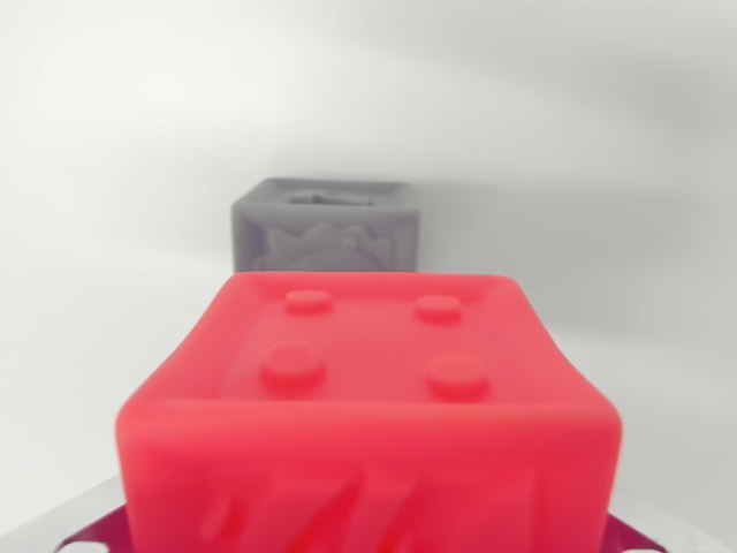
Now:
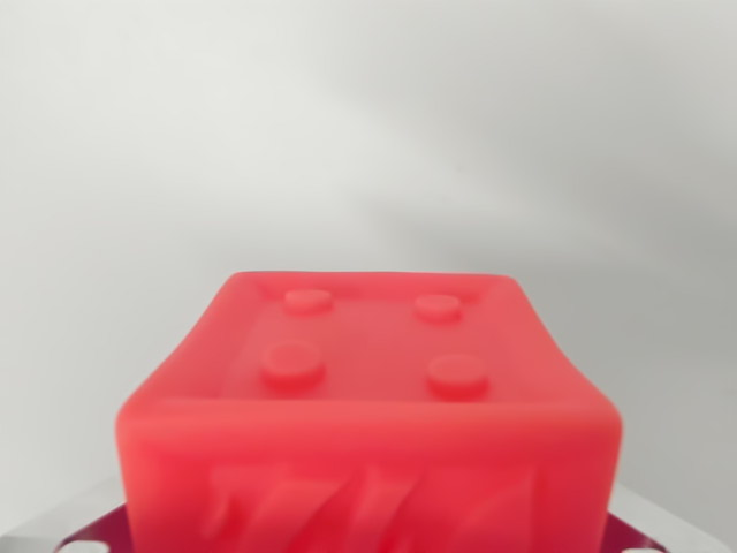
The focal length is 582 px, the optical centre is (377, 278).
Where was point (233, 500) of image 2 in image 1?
moved
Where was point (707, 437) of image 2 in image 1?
out of view
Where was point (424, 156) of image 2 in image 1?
out of view
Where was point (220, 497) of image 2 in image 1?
moved
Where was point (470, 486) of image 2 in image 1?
moved
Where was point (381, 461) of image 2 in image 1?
moved
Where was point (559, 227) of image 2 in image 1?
out of view
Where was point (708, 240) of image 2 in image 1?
out of view
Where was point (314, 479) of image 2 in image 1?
moved
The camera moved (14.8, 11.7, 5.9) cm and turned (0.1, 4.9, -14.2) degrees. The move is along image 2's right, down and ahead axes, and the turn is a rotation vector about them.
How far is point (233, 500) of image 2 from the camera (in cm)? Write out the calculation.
In image 1: it moved, so can't triangulate
Estimated depth ≈ 6.9 cm
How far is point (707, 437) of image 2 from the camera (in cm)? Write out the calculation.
In image 1: out of view, so can't triangulate
Estimated depth ≈ 21.9 cm
